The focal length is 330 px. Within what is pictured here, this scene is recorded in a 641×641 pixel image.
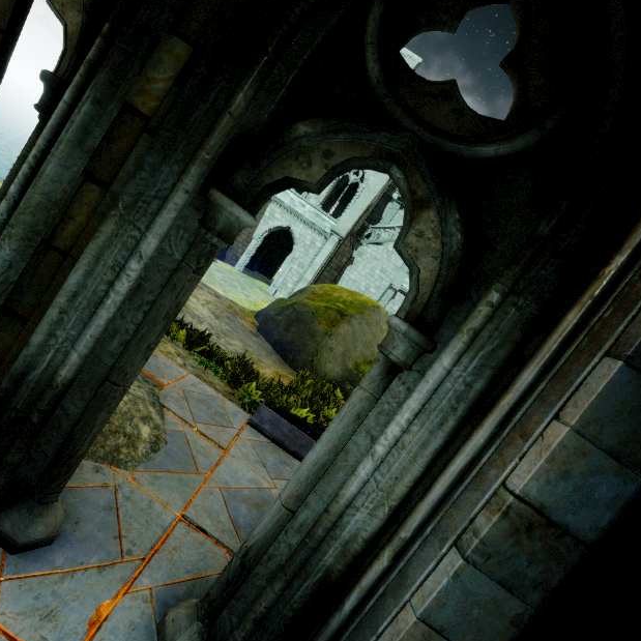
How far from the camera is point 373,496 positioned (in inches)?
63.0

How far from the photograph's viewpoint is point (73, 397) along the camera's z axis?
1.81 meters

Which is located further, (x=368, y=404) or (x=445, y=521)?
(x=368, y=404)

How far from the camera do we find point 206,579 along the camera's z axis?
234cm

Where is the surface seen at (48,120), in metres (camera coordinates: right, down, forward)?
(-1.42, -1.04, 1.70)

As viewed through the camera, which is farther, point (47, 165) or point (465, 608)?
point (47, 165)

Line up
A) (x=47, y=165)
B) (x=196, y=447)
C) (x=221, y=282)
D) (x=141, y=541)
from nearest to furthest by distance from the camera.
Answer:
(x=47, y=165) < (x=141, y=541) < (x=196, y=447) < (x=221, y=282)

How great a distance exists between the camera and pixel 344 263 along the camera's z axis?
2472 cm

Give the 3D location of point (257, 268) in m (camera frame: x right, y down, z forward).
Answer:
(-6.66, -5.46, 34.64)

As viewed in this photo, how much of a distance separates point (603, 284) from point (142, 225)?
2.05m

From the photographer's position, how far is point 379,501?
1.60 metres

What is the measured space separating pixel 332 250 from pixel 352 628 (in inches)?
762

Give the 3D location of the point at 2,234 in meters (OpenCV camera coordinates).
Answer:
(-1.57, -0.43, 1.61)

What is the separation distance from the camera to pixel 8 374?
161cm

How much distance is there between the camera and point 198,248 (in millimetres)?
1711

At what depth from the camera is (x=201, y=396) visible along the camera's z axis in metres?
4.42

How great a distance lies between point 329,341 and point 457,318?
364 inches

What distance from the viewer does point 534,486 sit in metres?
1.27

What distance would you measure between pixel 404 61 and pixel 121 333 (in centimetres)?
200

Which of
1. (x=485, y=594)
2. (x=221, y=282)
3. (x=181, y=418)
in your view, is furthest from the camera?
(x=221, y=282)

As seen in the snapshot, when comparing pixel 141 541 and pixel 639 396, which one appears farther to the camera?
pixel 141 541

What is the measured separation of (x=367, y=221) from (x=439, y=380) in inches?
1086

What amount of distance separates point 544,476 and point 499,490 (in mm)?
170
